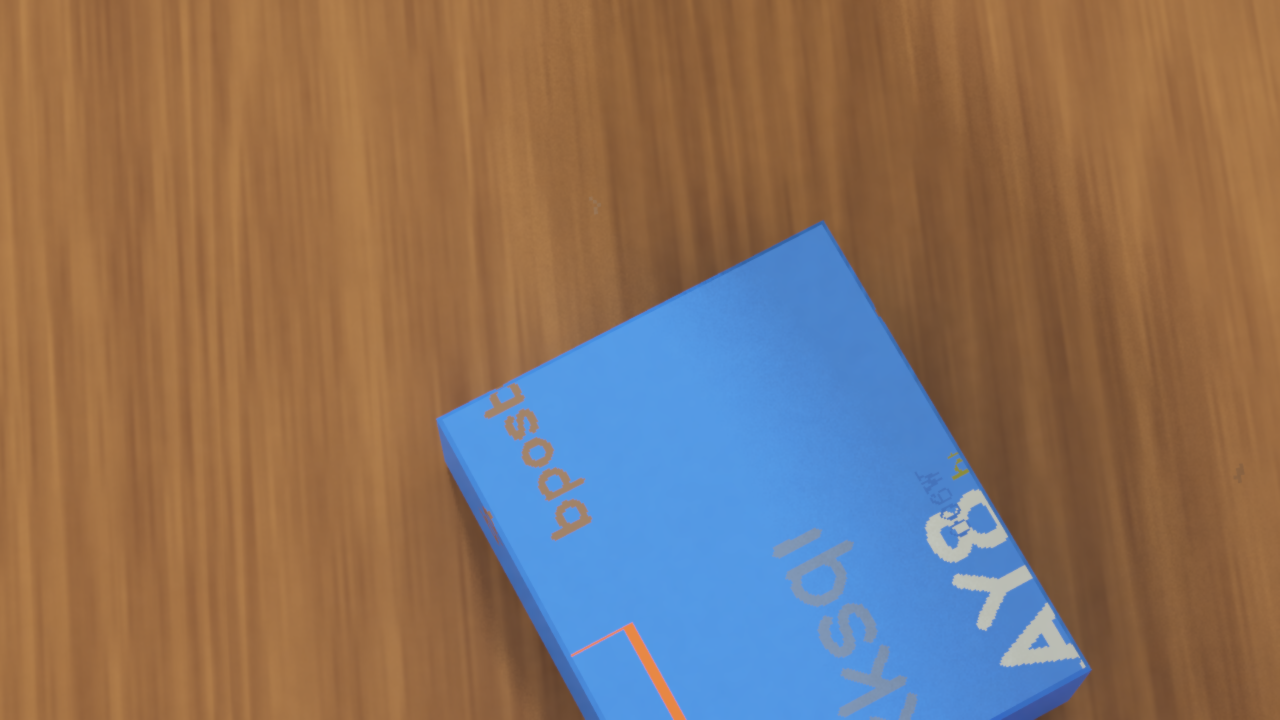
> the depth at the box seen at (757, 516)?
487 millimeters.
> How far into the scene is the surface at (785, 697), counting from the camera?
478 millimeters.
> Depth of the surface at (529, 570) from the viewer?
484 millimeters.
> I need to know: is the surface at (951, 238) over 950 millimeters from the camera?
No.
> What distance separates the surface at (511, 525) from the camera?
486 millimeters.
